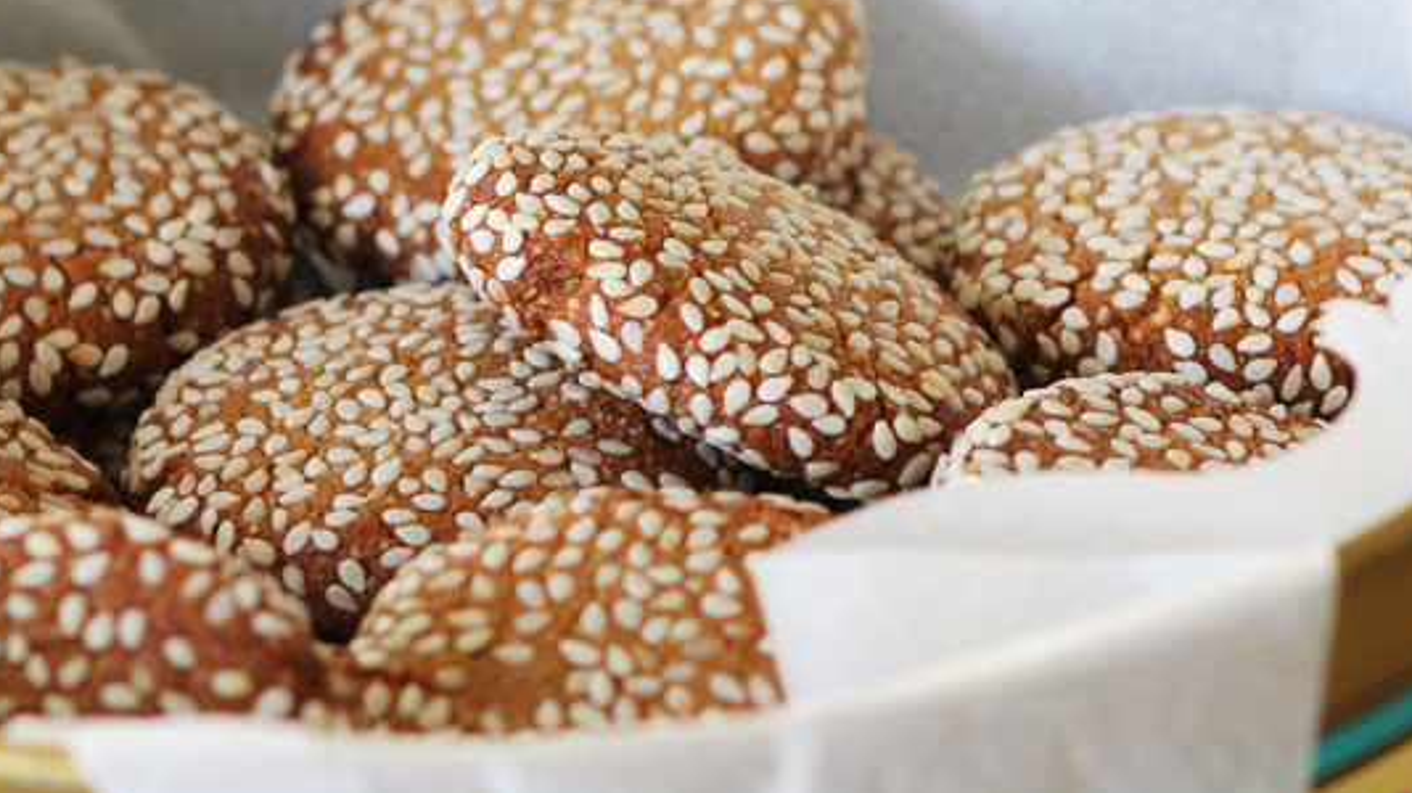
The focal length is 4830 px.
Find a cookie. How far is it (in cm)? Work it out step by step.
Position in the image: (384, 437)
Edges: (122, 469), (702, 450)
Size in the image = √((702 - 122)² + (469 - 450)²) = 580 px
True size ≈ 5.2 cm
Distance = focal length × true size / size in the image = 4830 × 5.2 / 580 = 43.3 cm
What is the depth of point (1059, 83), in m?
0.52
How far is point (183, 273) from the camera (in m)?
0.47
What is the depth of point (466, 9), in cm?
49.2
